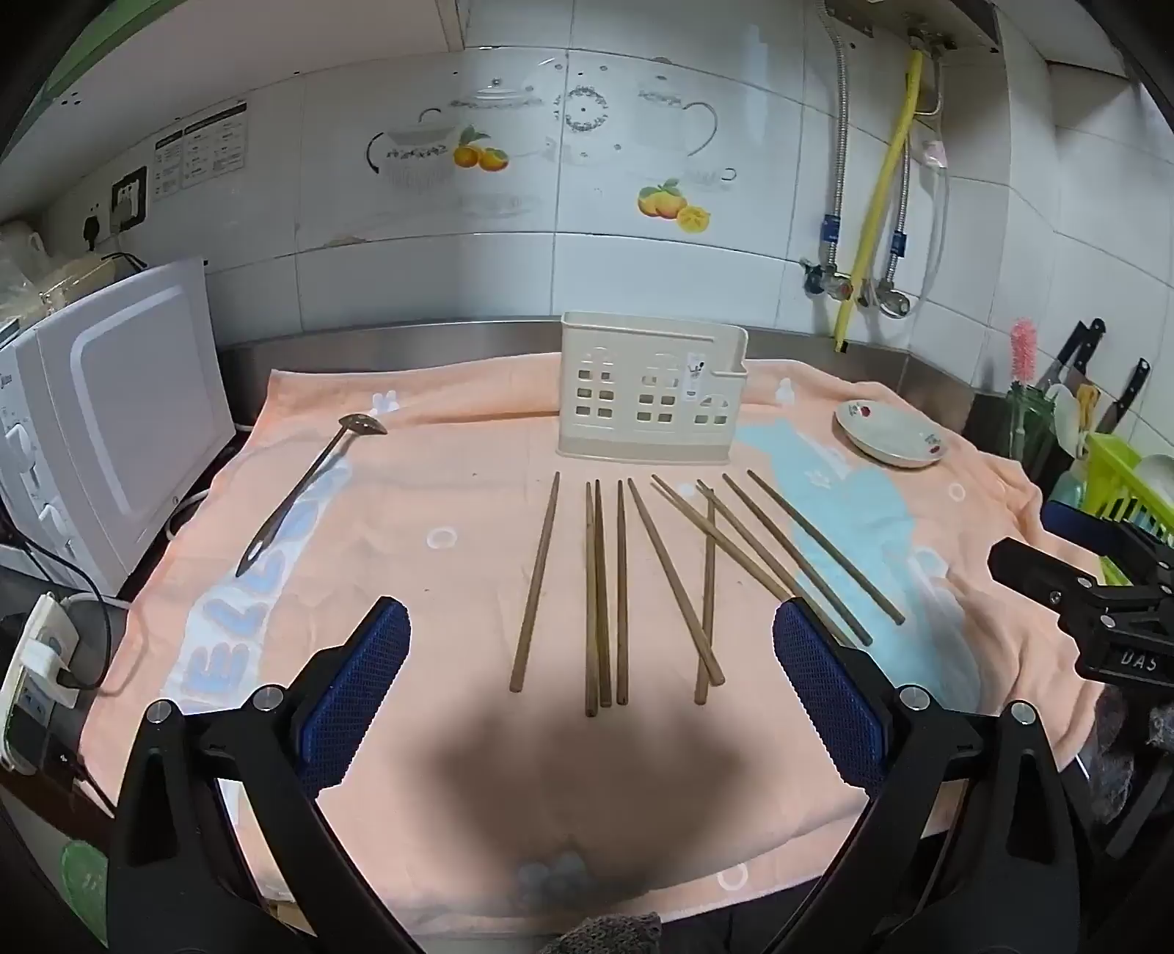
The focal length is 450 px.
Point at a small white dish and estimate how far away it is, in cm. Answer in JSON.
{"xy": [888, 434], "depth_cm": 58.1}
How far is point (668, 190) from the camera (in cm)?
48.0
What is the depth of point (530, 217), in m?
0.472
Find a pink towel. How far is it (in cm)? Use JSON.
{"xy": [439, 770], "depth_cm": 19.3}
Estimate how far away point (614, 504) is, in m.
0.412
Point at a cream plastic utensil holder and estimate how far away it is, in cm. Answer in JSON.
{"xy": [650, 388], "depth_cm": 43.5}
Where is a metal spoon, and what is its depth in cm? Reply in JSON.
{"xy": [271, 528], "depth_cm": 32.4}
